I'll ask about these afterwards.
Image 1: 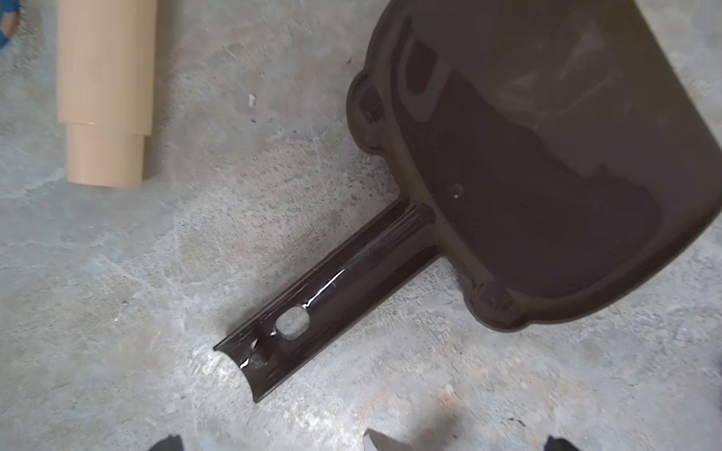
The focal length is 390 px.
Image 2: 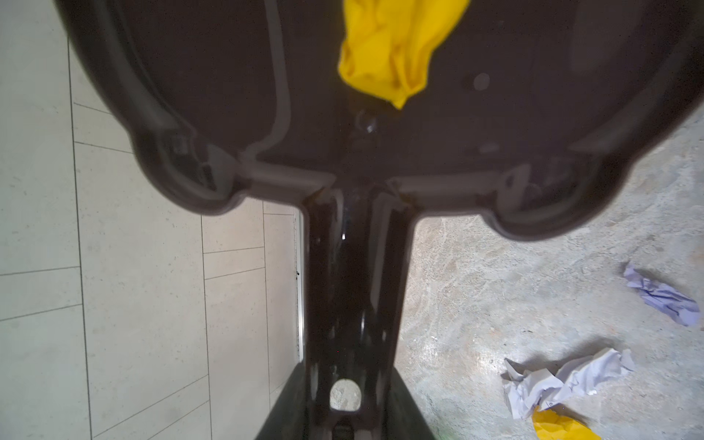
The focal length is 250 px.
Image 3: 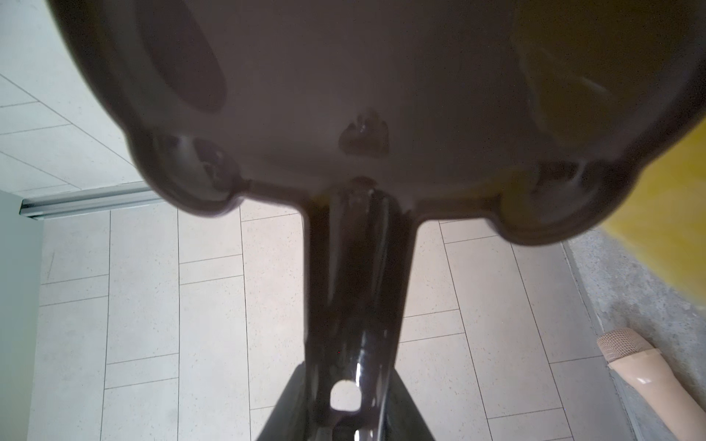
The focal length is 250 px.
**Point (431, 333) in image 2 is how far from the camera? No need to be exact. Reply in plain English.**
Estimated at 374 millimetres.

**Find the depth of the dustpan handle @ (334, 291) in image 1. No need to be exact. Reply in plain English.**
It's 173 millimetres away.

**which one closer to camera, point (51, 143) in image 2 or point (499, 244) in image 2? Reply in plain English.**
Should be point (51, 143) in image 2.

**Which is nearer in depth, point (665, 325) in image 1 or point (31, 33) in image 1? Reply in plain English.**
The nearer one is point (31, 33) in image 1.

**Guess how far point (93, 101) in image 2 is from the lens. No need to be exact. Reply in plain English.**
Its depth is about 266 millimetres.

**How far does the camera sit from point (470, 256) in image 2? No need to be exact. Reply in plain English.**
Depth: 345 millimetres.

